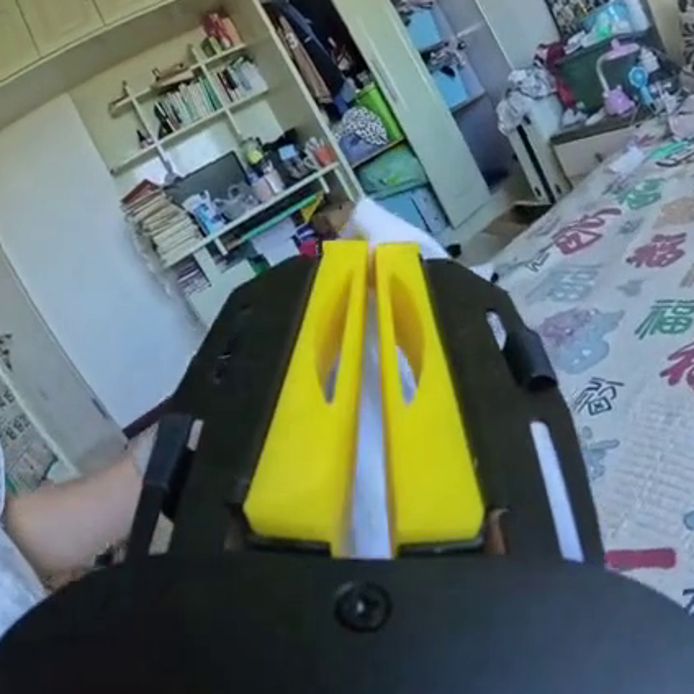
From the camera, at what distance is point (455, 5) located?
317.2 centimetres

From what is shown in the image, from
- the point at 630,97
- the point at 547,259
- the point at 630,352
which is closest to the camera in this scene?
the point at 630,352

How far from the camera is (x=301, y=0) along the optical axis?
3.072m

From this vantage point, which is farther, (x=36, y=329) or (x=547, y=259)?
(x=36, y=329)

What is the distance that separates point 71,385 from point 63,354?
1.047 feet

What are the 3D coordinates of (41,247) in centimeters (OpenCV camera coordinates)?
(-251.9, -69.9, 325.7)

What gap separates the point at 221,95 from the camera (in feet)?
11.286

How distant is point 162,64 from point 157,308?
2.099 metres

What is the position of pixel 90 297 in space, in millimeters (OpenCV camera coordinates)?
(-2121, -337, 3477)

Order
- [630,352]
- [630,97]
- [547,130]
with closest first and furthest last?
1. [630,352]
2. [630,97]
3. [547,130]

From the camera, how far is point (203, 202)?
350.4 centimetres

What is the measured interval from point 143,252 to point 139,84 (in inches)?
57.66

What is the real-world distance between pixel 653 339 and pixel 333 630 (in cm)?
98.3

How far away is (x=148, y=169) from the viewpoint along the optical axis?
342.4cm

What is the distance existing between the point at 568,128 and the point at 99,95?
373.2 cm

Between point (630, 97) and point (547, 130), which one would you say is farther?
point (547, 130)

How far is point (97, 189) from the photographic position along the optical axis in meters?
3.316

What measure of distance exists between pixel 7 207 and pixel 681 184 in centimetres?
441.3

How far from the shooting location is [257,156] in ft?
11.692

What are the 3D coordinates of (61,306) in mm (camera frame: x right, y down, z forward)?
(-2368, -241, 3414)

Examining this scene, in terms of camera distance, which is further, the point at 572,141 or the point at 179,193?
the point at 179,193

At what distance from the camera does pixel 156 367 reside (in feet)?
12.495

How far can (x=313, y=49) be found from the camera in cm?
314.6
